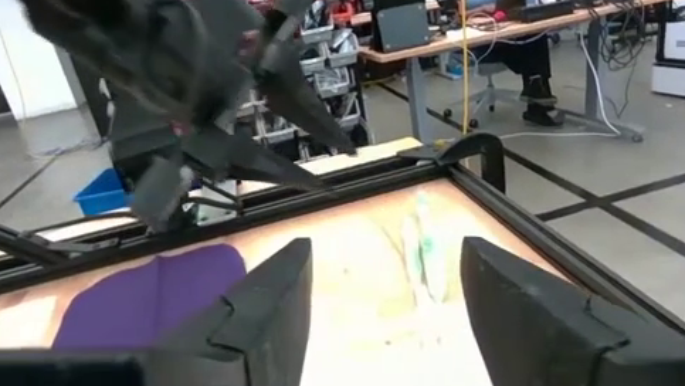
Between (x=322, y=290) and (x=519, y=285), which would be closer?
(x=519, y=285)

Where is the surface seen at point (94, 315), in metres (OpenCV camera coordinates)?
(-0.257, 0.126, 0.473)

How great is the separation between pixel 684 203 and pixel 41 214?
3.597 m

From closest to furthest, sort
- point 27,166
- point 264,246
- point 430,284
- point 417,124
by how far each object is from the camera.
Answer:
point 430,284, point 264,246, point 417,124, point 27,166

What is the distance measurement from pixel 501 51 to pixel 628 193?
1241 millimetres

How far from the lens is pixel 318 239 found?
538 mm

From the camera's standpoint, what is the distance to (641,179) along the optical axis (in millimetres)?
2156

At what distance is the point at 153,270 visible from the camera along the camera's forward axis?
1.750 ft

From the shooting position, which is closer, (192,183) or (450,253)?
(192,183)

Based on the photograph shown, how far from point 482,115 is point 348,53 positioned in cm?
163.4

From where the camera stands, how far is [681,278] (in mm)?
1531

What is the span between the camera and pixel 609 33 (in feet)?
8.668

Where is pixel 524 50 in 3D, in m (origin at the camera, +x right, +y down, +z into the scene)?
(1.124, -0.884, 2.792)

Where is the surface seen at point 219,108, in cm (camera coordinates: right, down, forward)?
(-7.3, -5.0, 26.6)

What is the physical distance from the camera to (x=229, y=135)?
272 millimetres

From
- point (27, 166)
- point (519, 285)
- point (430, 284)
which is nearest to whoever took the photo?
point (519, 285)

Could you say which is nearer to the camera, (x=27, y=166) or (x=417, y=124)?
(x=417, y=124)

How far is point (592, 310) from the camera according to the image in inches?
2.68

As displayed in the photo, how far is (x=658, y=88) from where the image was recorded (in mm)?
3160

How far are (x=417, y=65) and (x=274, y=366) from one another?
2.474 m

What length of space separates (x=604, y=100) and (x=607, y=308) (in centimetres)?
310.2

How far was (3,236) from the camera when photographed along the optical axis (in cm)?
52.6

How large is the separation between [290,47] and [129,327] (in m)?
0.323
